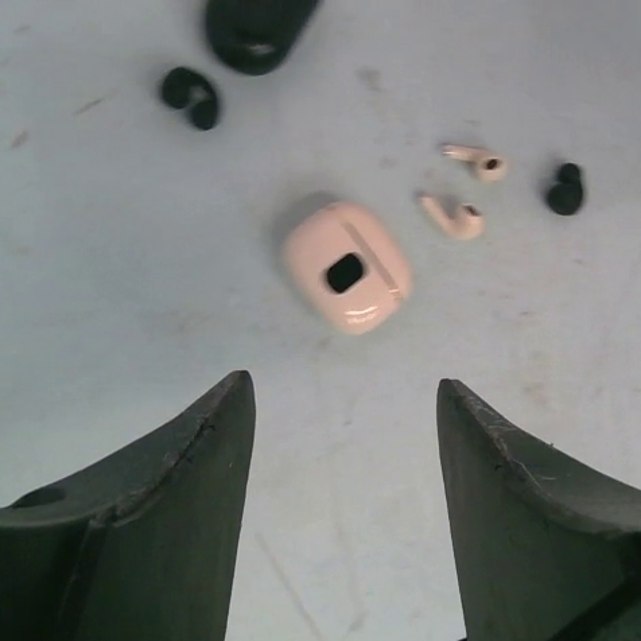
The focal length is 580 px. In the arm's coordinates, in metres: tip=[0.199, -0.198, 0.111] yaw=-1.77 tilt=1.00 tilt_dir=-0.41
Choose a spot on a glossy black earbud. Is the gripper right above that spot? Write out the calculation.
Glossy black earbud: pixel (189, 93)
Spot straight below the gripper: (267, 384)
Offset right in the picture ≈ -0.035 m
Offset up in the picture ≈ 0.119 m
Picture right, in the arm's axes = (cos(yaw), sin(yaw)) = (cos(-1.77), sin(-1.77)) = (-0.198, -0.980)
Picture up, in the arm's axes = (-sin(yaw), cos(yaw)) = (0.980, -0.198)
Move = offset right × picture right + offset up × picture up = -0.035 × (-0.198, -0.980) + 0.119 × (0.980, -0.198) = (0.124, 0.011) m
New position = tip + move = (0.199, -0.198) + (0.124, 0.011) = (0.323, -0.187) m
Distance to move = √(0.124² + 0.011²) = 0.124 m
Lined up (within 0.02 m)? 0.124 ≥ 0.02, so no
